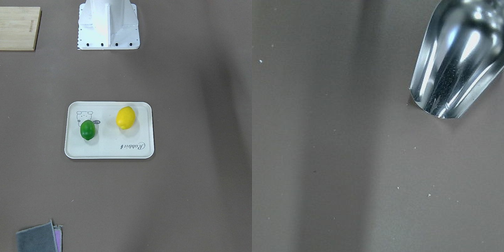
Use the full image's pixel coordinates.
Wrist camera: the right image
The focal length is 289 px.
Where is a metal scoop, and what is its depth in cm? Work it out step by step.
Pixel: (464, 56)
Edge pixels: (422, 42), (503, 67)
Size in pixels = √((503 − 422)² + (67 − 42)²) = 85 px
Real size ≈ 9.4 cm
Depth = focal length × real size ÷ size in pixels = 289 × 9.4 ÷ 85 = 32.0 cm
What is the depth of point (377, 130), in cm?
35.7
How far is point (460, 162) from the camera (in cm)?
36.2
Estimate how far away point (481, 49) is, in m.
0.32
